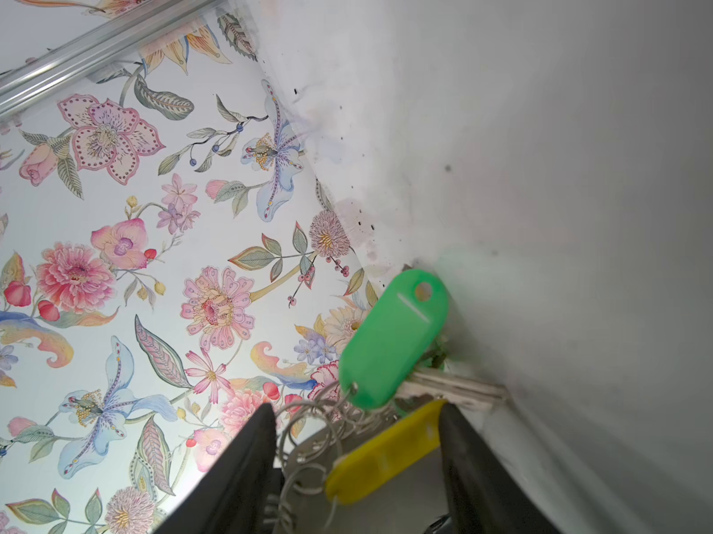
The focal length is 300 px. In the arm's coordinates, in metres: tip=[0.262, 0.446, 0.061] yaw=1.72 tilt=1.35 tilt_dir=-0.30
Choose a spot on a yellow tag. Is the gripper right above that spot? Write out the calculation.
Yellow tag: at (383, 455)
Going straight down, the gripper lands at: (391, 401)
Gap right in the picture ≈ 0.012 m (measured parallel to the ground, though from here the point appears left of the landing spot)
Gap up in the picture ≈ 0.001 m
Picture right, in the arm's axes = (cos(yaw), sin(yaw)) = (cos(1.72), sin(1.72)) = (-0.149, 0.989)
Picture up, in the arm's axes = (-sin(yaw), cos(yaw)) = (-0.989, -0.149)
Move = gap right × picture right + gap up × picture up = 0.012 × (-0.149, 0.989) + 0.001 × (-0.989, -0.149) = (-0.003, 0.012) m
Target = tip + move = (0.262, 0.446) + (-0.003, 0.012) = (0.259, 0.458) m
Length of the move = √((-0.003)² + 0.012²) = 0.012 m
Lined up (within 0.02 m)? 0.012 < 0.02, so yes
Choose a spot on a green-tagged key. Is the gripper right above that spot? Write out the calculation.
Green-tagged key: at (390, 341)
Going straight down, the gripper lands at: (391, 401)
Gap right in the picture ≈ -0.015 m
Gap up in the picture ≈ -0.002 m
Picture right, in the arm's axes = (cos(yaw), sin(yaw)) = (cos(1.72), sin(1.72)) = (-0.149, 0.989)
Picture up, in the arm's axes = (-sin(yaw), cos(yaw)) = (-0.989, -0.149)
Move = gap right × picture right + gap up × picture up = -0.015 × (-0.149, 0.989) + (-0.002) × (-0.989, -0.149) = (0.004, -0.015) m
Target = tip + move = (0.262, 0.446) + (0.004, -0.015) = (0.266, 0.431) m
Length of the move = √(0.004² + (-0.015)²) = 0.016 m
Lined up (within 0.02 m)? 0.016 < 0.02, so yes
